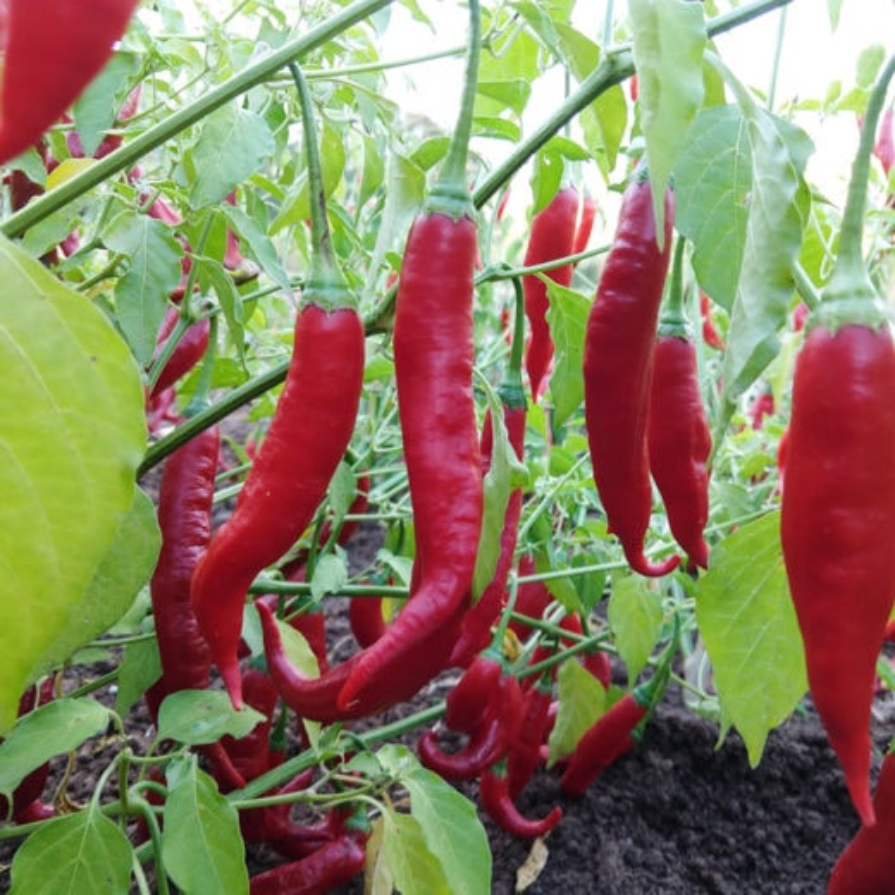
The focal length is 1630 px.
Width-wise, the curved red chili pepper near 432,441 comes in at 0.7 inches.
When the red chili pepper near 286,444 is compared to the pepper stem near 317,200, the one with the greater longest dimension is the red chili pepper.
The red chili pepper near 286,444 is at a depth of 16.7 inches.
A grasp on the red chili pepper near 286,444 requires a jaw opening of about 0.8 inches.
